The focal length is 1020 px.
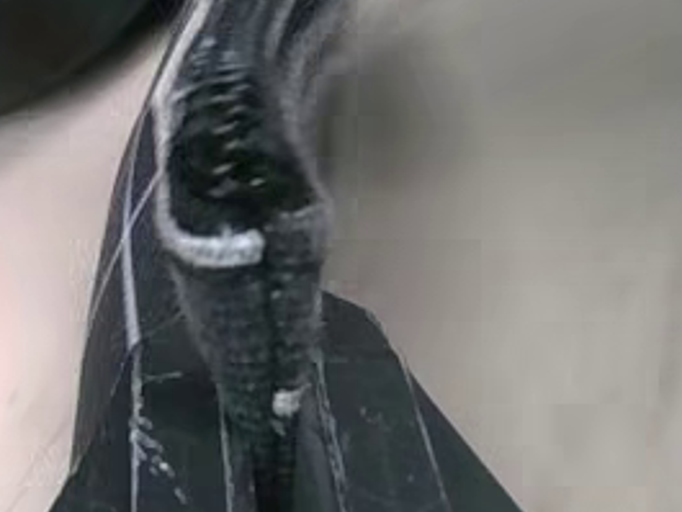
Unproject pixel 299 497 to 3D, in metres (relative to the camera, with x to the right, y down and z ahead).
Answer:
(-0.003, 0.016, 0.068)

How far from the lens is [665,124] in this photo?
0.19 m

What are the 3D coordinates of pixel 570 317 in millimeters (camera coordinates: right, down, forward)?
(35, 10, 170)

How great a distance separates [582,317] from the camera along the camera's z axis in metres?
0.17

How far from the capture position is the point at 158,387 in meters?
0.07

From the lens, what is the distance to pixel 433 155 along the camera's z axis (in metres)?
0.23

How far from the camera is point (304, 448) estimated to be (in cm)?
7.0

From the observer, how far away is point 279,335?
0.220 feet

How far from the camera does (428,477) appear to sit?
0.07m

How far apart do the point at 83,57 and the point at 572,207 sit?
0.27 metres

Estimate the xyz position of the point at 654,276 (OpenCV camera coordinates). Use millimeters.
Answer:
(47, 4, 167)

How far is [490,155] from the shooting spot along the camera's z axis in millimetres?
216

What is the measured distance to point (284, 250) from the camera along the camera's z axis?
6.3cm
